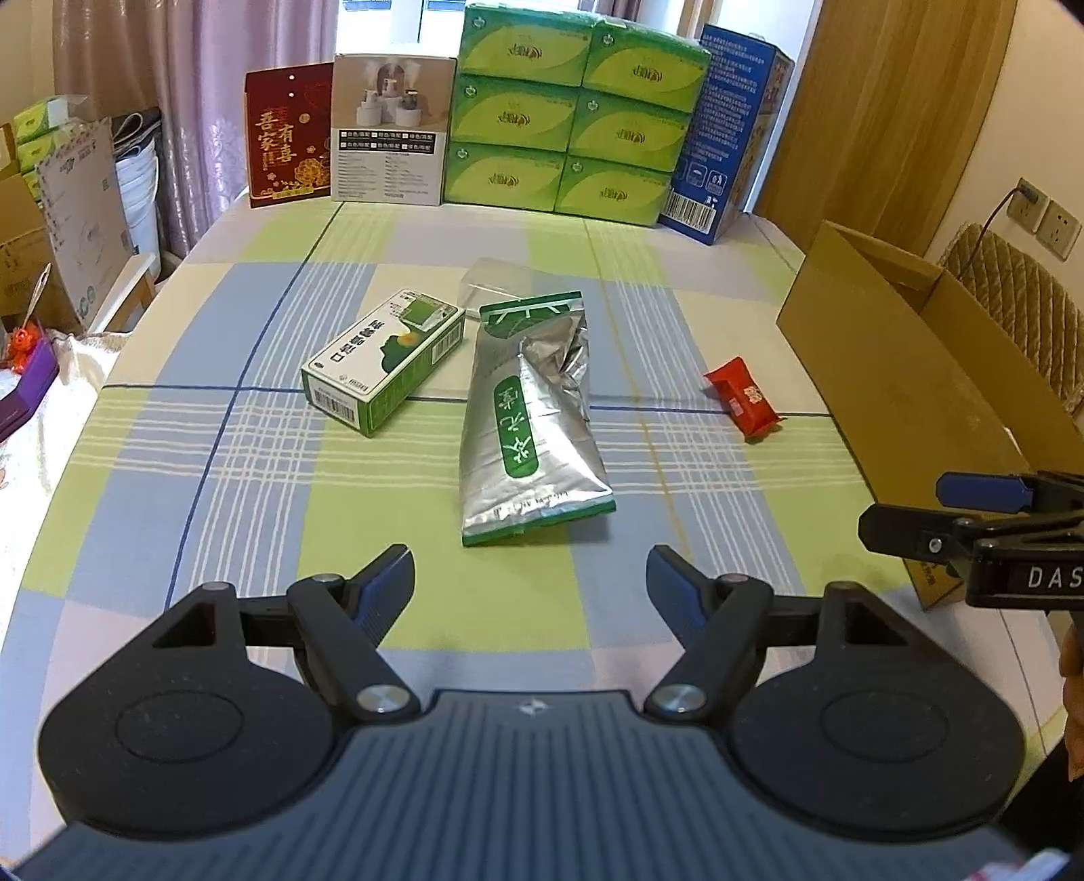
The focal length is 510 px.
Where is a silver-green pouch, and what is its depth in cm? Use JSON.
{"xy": [528, 454], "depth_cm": 27.6}
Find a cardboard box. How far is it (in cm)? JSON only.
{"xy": [381, 359], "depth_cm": 30.7}
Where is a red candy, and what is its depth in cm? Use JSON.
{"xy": [732, 380], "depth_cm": 36.6}
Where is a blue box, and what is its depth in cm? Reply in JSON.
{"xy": [736, 114], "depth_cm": 46.7}
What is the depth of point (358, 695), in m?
0.06
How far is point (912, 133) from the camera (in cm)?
59.9
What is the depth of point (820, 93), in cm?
55.7
